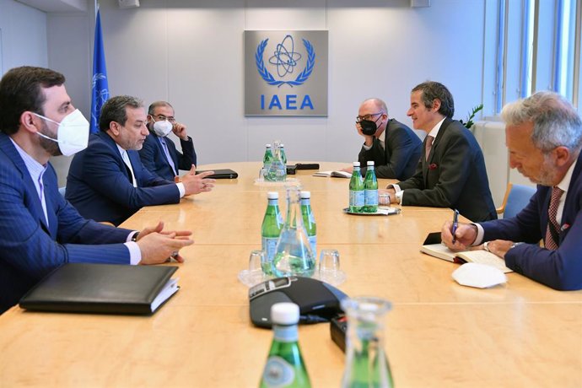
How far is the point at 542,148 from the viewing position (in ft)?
7.13

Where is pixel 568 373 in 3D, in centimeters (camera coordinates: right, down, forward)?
(56, 36, 125)

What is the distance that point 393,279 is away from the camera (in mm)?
1978

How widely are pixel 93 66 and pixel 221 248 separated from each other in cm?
594

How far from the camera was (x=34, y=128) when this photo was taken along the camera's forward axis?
7.64ft

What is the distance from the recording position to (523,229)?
103 inches

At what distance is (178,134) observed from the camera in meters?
6.34

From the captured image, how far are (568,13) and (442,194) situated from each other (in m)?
3.07

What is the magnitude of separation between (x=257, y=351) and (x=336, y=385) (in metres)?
0.24

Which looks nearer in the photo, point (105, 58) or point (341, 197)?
point (341, 197)

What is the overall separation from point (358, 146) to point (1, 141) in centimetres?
604

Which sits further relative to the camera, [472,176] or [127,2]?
[127,2]

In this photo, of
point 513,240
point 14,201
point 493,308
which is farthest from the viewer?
point 513,240

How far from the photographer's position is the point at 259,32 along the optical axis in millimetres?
7770

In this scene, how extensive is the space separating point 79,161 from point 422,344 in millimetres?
2687

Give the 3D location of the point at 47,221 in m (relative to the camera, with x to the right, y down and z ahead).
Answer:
(-0.94, 0.11, 2.42)

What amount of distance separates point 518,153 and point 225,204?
1810mm

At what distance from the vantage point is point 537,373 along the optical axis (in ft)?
4.10

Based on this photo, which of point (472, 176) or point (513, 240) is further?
point (472, 176)

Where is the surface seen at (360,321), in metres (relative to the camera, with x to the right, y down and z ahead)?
(0.08, 0.14, 0.71)

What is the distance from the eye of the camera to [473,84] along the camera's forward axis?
310 inches

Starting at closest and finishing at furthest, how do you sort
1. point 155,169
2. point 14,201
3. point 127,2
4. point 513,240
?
point 14,201 → point 513,240 → point 155,169 → point 127,2

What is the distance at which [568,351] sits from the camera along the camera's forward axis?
4.48ft
